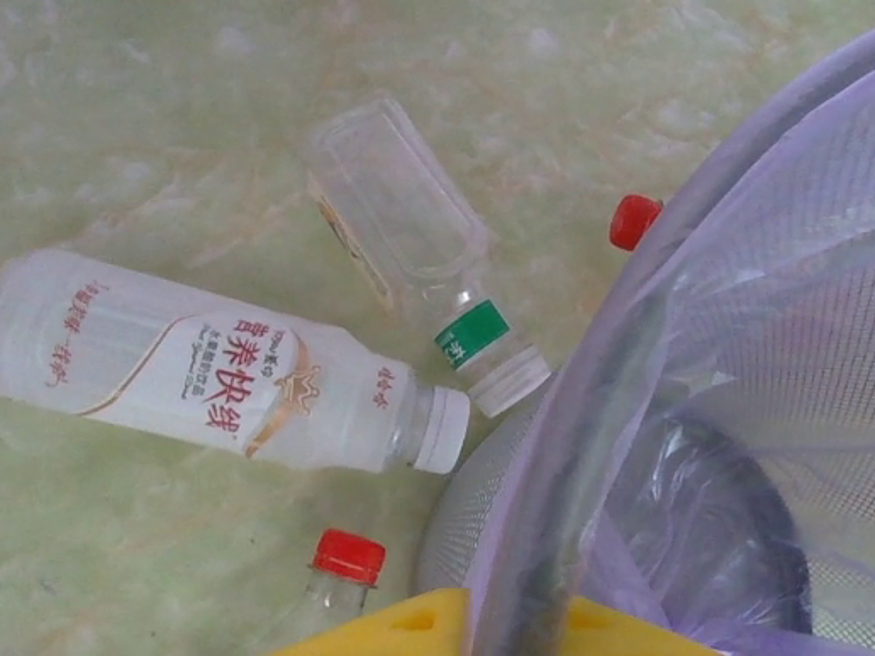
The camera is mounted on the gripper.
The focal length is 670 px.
Suppose a fan blew on the white-labelled bottle @ (82, 336) from the side that faces the centre of the picture. Which way would it get pushed, left or right?
A. left
B. right
A. left
From the camera's view, to catch the white-labelled bottle @ (82, 336) before it topples sideways into the red cap @ (348, 556), put the support on its left or right side?
A. right
B. left
A. right
If a robot planned a grasp for the white-labelled bottle @ (82, 336) assuming it was the size of the red cap @ (348, 556), would it underestimate or overestimate the object's width?
A. overestimate
B. underestimate
B. underestimate
Which would leave less of the scene visible when the robot holds it up to its camera, the white-labelled bottle @ (82, 336) or the red cap @ (348, 556)?
A. the red cap
B. the white-labelled bottle
B. the white-labelled bottle
